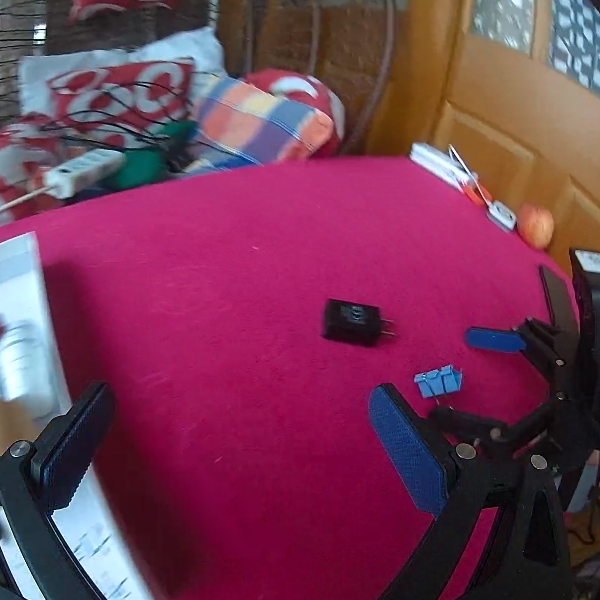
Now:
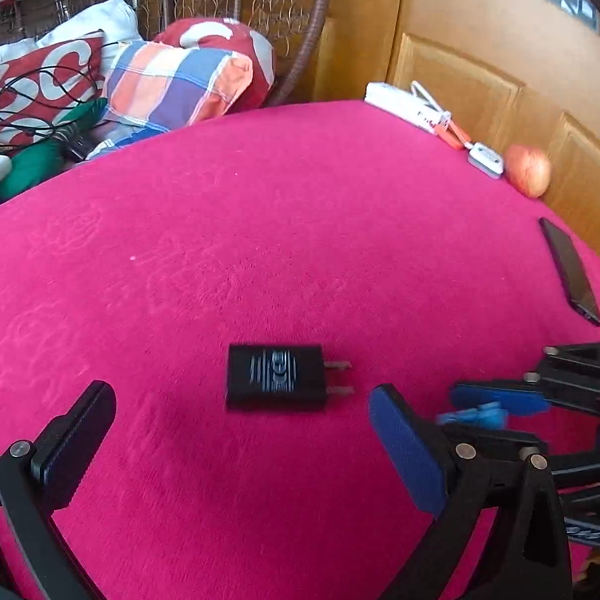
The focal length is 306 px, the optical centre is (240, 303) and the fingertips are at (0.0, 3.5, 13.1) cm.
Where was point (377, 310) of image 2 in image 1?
[409, 302]
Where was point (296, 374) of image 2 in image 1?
[366, 318]
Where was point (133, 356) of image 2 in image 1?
[263, 303]
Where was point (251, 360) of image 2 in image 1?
[340, 307]
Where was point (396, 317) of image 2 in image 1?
[421, 308]
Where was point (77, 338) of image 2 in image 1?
[221, 289]
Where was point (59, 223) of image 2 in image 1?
[190, 215]
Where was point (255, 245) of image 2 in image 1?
[334, 253]
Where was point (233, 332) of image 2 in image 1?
[326, 295]
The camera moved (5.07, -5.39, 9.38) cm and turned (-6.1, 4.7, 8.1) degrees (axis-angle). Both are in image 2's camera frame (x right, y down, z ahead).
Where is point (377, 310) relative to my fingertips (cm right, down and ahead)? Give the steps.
In image 1: (409, 302)
Lens distortion: too large to triangulate
Depth by eye ≈ 17.0 cm
Right of the camera ≈ 8.2 cm
Down from the camera ≈ 0.5 cm
From the fingertips = (right, down, depth) − fingertips = (8.2, 0.5, 17.0) − (0.0, 3.5, 13.1) = (8.2, -3.0, 3.9) cm
Between the fingers? no
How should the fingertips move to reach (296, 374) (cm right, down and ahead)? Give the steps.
In image 1: (366, 318)
Lens distortion: small
With the camera's turn undone = (366, 318) rotated by (6.1, -4.7, -8.1) degrees = (337, 270)
Parallax in y = 270 − 374 = -104 px
Pixels from centre = 270 − 303 = -33 px
Depth = (focal length × move down − pixels from centre × move ahead) ÷ parallax = (306 × (-5.39) − (-33) × 9.38) ÷ (-104) = (-1649.34 − (-309.54)) ÷ (-104) = -1339.8 ÷ (-104) = 12.9 cm
Right of the camera = (x − centre x) × depth ÷ focal length = (296 − 240) × 12.9 ÷ 306 = 2.4 cm
Down from the camera = (y − centre y) × depth ÷ focal length = (374 − 303) × 12.9 ÷ 306 = 3.0 cm
From the fingertips = (right, down, depth) − fingertips = (2.4, 3.0, 12.9) − (0.0, 3.5, 13.1) = (2.4, -0.5, -0.2) cm
Between the fingers? maybe
